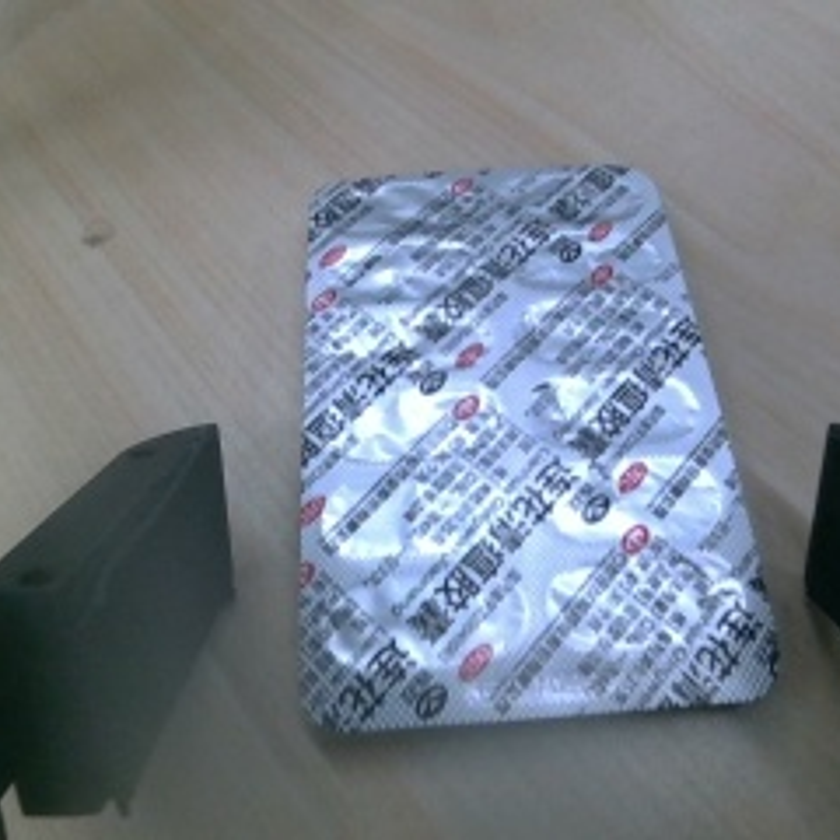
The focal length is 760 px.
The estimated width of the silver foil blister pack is 5.9 cm.
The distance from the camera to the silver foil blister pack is 9.8 cm.
